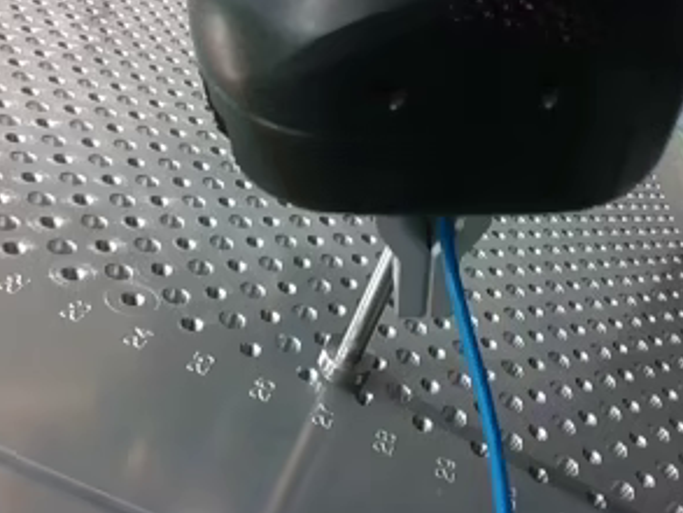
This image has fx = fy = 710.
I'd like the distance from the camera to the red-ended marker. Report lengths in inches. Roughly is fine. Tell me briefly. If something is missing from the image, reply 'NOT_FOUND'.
NOT_FOUND
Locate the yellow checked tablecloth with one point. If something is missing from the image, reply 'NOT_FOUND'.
NOT_FOUND
Find a thin upright post. Give the pixel, then the depth in inches. If something is missing from the image, reply 'NOT_FOUND'.
<369, 318>, 9in
